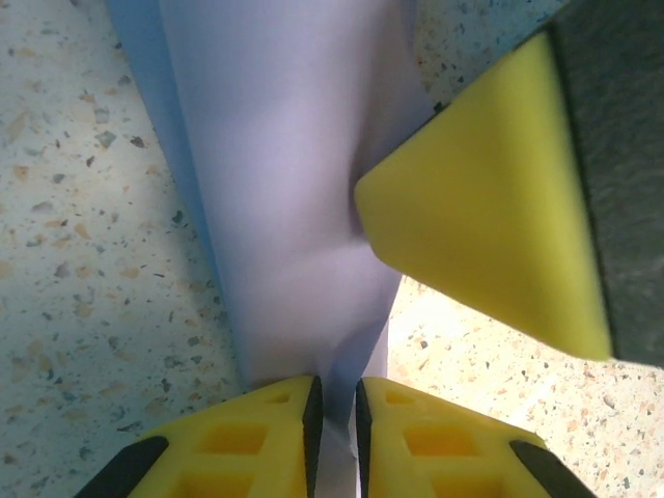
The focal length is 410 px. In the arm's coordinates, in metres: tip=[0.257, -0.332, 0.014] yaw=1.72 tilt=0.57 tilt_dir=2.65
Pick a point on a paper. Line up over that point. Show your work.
Paper: pixel (301, 92)
Going straight down, the gripper lands at: (336, 395)
Error right in the picture ≈ -0.011 m
Error up in the picture ≈ 0.065 m
Picture right, in the arm's axes = (cos(yaw), sin(yaw)) = (cos(1.72), sin(1.72)) = (-0.149, 0.989)
Picture up, in the arm's axes = (-sin(yaw), cos(yaw)) = (-0.989, -0.149)
Move = error right × picture right + error up × picture up = -0.011 × (-0.149, 0.989) + 0.065 × (-0.989, -0.149) = (-0.063, -0.021) m
Goal = tip + move = (0.257, -0.332) + (-0.063, -0.021) = (0.194, -0.353) m
Distance to move = √((-0.063)² + (-0.021)²) = 0.066 m
Lined up already (within 0.02 m)? 0.066 ≥ 0.02, so no
